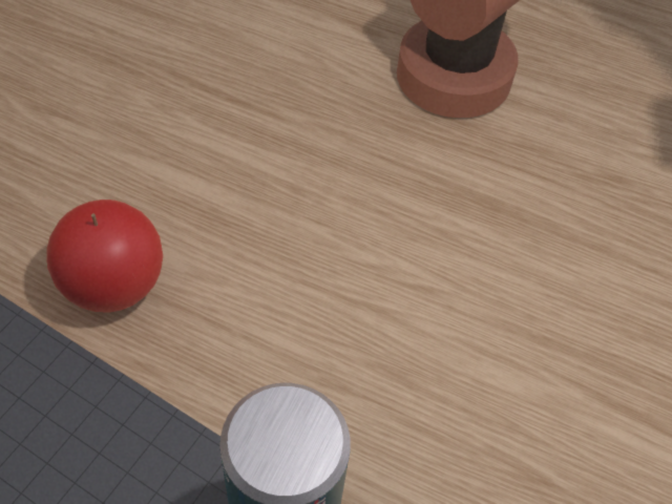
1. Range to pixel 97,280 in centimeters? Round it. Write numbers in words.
fifty-four centimetres
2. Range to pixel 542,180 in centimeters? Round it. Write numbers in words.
sixty-nine centimetres
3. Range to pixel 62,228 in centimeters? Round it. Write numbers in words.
fifty-five centimetres
